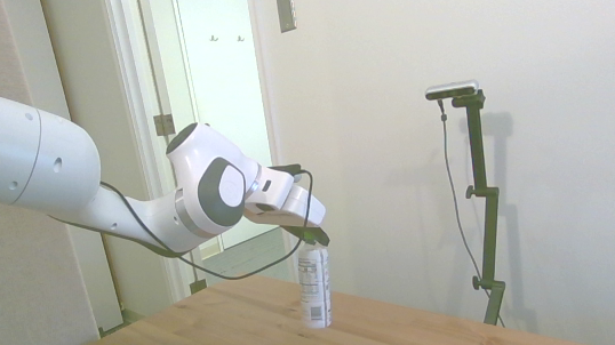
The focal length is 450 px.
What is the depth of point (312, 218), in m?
0.754
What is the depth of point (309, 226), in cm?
84.0
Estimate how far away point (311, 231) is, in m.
0.847
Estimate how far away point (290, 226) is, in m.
0.868
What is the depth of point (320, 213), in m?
0.764
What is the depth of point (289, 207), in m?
0.735
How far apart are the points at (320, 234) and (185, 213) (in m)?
0.298
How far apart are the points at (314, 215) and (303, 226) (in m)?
0.077
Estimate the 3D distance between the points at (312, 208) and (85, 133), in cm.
36.4
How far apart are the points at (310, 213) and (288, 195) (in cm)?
4.6
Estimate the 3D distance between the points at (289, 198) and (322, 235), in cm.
16.2
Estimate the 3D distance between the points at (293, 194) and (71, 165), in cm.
34.5
